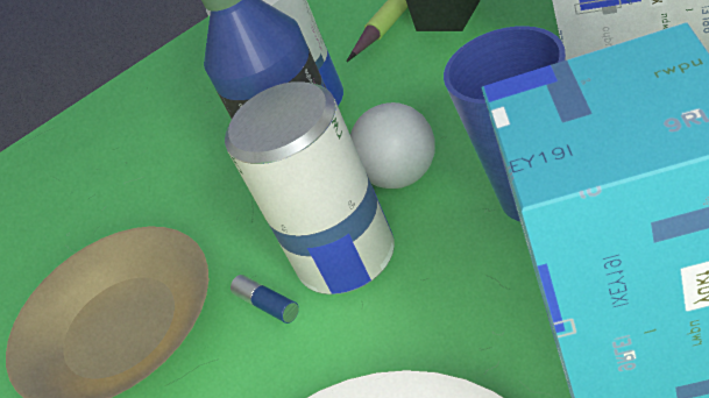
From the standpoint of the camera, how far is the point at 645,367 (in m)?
0.328

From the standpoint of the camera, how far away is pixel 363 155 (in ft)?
1.847

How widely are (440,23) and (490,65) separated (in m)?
0.197

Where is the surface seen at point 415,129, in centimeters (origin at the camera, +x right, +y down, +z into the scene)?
(3.8, -4.4, 56.0)

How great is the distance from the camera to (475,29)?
69.5cm

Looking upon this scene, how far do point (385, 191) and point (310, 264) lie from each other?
98 mm

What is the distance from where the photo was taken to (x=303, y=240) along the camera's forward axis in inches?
19.95

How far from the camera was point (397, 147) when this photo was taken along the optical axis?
21.85 inches

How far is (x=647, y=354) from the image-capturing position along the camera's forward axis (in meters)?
0.323

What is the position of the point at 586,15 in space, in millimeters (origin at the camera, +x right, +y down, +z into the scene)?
(140, -111, 539)

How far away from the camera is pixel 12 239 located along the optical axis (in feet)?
2.293

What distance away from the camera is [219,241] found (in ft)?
2.019

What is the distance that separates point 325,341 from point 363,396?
61 mm

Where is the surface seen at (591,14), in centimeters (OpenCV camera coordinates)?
(14.3, -11.1, 53.8)

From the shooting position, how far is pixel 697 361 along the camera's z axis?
1.076 feet

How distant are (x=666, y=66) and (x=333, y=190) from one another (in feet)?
0.748
